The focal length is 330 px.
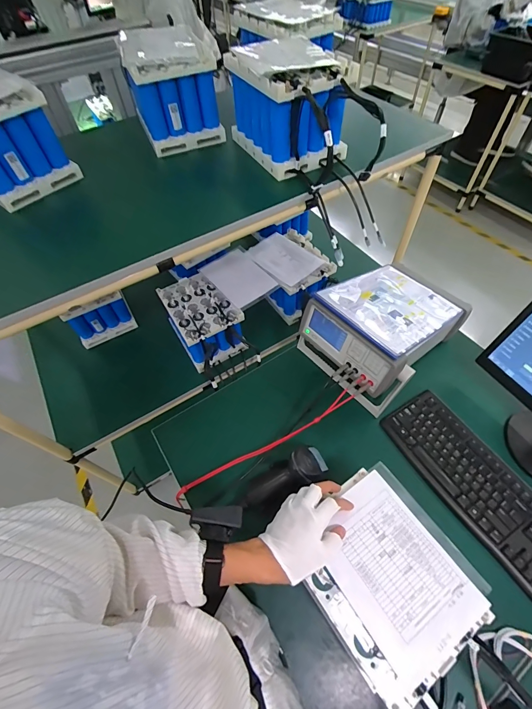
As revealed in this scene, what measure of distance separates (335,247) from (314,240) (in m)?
0.672

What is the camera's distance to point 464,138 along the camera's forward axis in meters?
2.161

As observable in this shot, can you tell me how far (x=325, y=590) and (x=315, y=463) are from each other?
19.5 cm

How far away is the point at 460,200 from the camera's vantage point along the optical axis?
2.231 metres

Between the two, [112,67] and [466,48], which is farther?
[466,48]

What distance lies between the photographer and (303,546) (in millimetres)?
434

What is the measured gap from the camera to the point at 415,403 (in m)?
0.740

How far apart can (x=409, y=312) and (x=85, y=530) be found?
0.687 metres

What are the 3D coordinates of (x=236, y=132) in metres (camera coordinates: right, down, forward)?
(-0.070, -0.529, 0.781)

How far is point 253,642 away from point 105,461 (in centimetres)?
111.7

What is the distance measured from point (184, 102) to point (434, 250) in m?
1.978

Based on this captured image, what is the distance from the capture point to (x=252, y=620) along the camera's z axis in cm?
45.4

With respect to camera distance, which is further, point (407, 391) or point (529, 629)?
point (407, 391)

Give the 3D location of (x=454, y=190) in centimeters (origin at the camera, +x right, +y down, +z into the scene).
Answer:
(127.5, -110.6, 221.4)

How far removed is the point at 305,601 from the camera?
56.4 cm

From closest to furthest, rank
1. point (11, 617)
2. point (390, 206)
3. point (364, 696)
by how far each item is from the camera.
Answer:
point (11, 617)
point (364, 696)
point (390, 206)

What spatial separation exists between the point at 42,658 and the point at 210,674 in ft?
0.699

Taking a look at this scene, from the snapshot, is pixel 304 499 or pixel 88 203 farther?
pixel 88 203

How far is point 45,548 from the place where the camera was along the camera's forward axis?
284 mm

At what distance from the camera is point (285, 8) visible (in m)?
0.806

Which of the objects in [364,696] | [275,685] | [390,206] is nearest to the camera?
[275,685]

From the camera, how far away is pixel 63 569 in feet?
0.884

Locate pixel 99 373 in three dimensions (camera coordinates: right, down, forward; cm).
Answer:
(-58.0, 6.5, 114.1)
